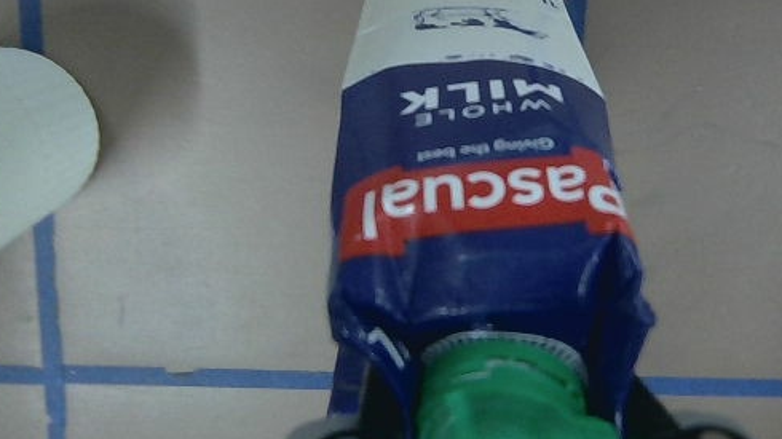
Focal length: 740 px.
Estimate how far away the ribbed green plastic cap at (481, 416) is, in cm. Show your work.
Actual size ≈ 2.8 cm
Edges: (418, 416), (588, 416)
Size in pixels = 588 - 418 = 170 px
Distance from the camera = focal length · actual size / size in pixels = 740 · 2.8 / 170 = 12.2 cm
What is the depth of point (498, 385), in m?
0.121
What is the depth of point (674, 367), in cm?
37.2
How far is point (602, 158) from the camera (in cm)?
14.5
